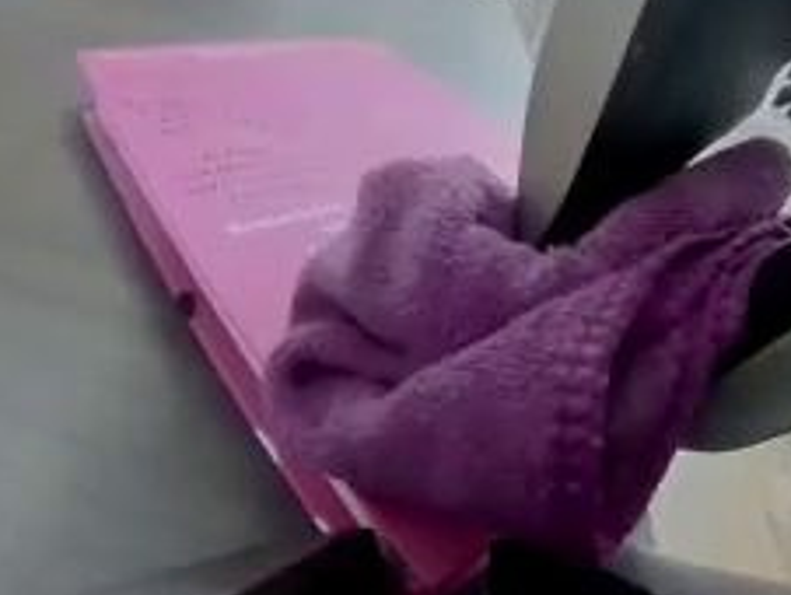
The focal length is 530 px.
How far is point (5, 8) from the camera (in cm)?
29.9
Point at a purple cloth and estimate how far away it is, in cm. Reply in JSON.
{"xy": [495, 383], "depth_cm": 7.7}
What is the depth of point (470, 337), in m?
0.09
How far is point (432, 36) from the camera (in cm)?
45.3
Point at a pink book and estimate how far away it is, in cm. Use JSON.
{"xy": [239, 152], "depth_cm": 16.4}
